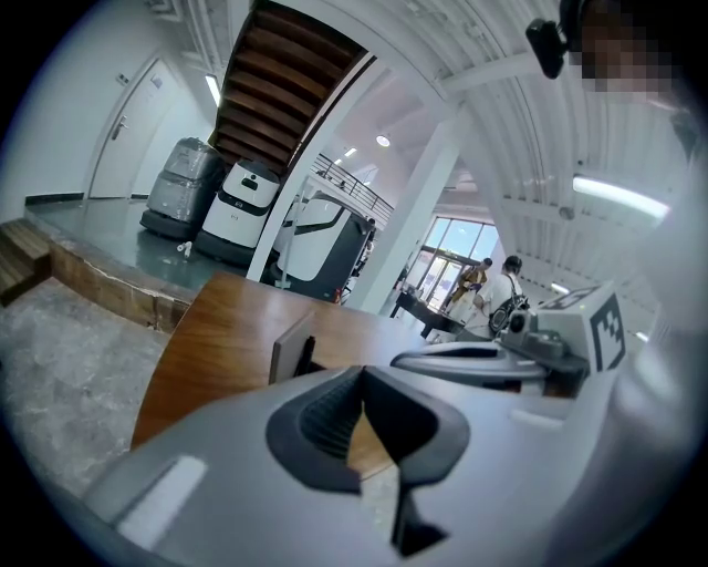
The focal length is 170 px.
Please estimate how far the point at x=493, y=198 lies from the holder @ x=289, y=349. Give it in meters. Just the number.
2.97

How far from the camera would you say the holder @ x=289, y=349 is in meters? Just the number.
0.12

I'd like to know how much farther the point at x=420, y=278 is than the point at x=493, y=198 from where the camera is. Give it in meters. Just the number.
4.57

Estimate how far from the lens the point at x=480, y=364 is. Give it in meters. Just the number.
0.08

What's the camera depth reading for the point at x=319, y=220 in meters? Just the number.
1.32

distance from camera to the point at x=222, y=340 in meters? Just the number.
0.24

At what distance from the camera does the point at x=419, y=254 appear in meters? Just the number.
6.77

